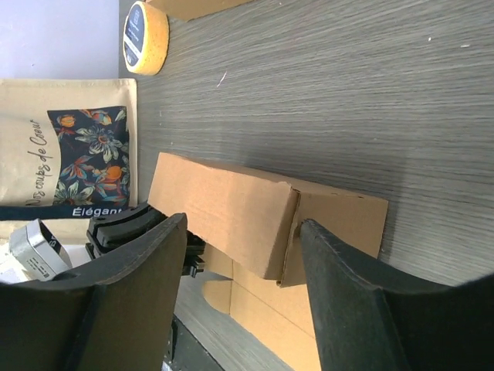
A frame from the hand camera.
To protect a centred gripper from the tape roll located at (147, 30), on which side should a bumper pad go, left or right?
A. left B. right

A

If someone wants to set a spoon beside the tape roll located at (147, 30) on the side opposite the gripper, which side, left or right, in the camera's view should they use?
A. right B. left

B

